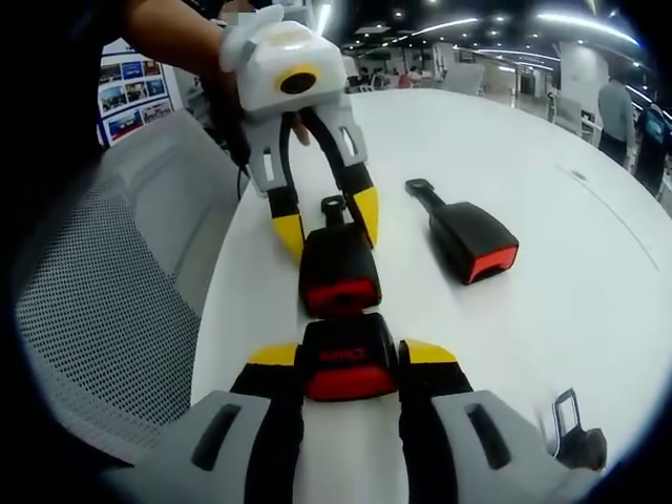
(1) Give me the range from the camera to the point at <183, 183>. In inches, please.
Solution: 10.8
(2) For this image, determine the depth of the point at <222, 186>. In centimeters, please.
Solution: 33.5
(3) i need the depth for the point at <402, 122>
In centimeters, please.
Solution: 52.5
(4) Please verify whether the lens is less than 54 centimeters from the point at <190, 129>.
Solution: Yes.
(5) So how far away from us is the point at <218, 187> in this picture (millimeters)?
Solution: 330
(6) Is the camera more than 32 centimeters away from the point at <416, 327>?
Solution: No.
